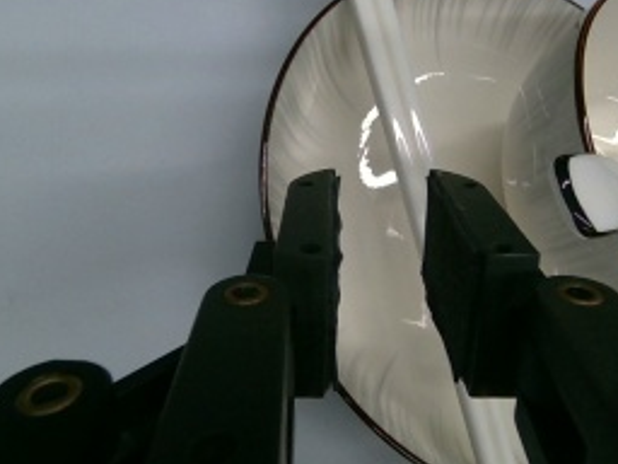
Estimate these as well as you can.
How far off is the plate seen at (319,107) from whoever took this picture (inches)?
6.7 in
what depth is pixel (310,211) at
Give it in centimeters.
9.3 cm
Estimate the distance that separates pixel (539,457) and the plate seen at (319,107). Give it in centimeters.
12.8 cm
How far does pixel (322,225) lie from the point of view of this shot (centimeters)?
8.8 cm
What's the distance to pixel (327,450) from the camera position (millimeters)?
155 mm
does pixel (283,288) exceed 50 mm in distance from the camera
Yes
